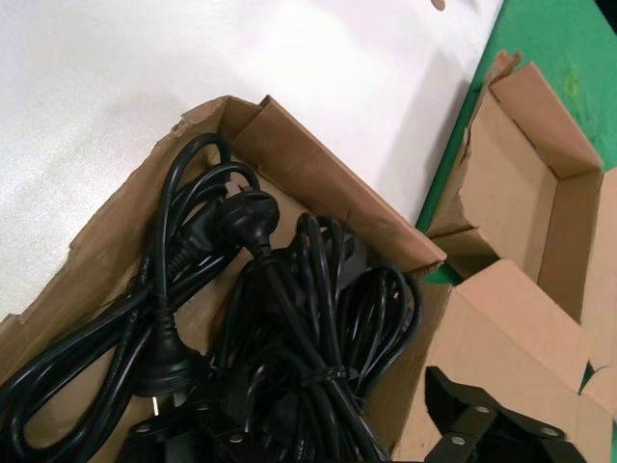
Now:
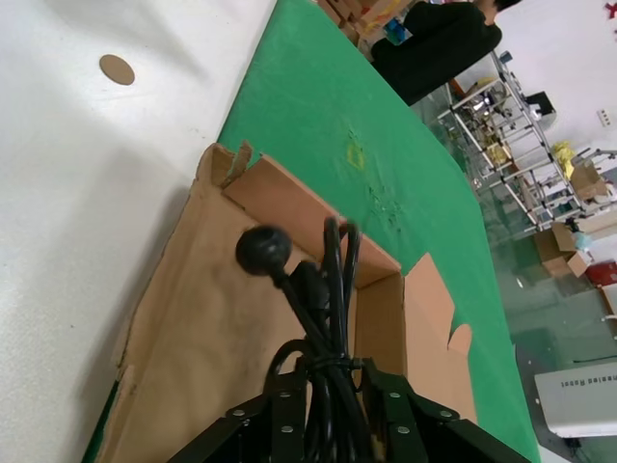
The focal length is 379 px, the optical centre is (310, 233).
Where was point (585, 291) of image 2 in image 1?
out of view
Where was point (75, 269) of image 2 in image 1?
[423, 108]
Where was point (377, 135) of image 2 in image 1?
[591, 72]
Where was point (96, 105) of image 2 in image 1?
[429, 21]
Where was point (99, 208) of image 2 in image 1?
[431, 80]
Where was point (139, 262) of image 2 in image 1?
[446, 115]
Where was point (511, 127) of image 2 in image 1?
out of view
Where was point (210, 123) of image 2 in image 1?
[480, 42]
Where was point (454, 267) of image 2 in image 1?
out of view
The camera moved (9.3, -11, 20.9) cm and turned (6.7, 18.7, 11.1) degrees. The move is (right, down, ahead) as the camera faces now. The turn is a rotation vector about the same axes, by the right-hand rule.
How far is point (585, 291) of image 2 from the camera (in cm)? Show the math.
Match in image 1: out of view, so can't triangulate
Depth ≈ 537.1 cm
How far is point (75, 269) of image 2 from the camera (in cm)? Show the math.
Match in image 1: (423, 108)
Lens distortion: small
Without the rotation = (423, 108) rotated by (-6.7, -18.7, -11.1) degrees = (275, 152)
Shift in x = 275 - 75 = 200 px
Pixels from centre = 275 - 310 = -35 px
Depth = (focal length * move right - pixels from centre * move ahead) / shift = (379 * 9.3 - (-35) * 20.9) / 200 = (3524.7 - (-731.5)) / 200 = 4256.2 / 200 = 21.3 cm
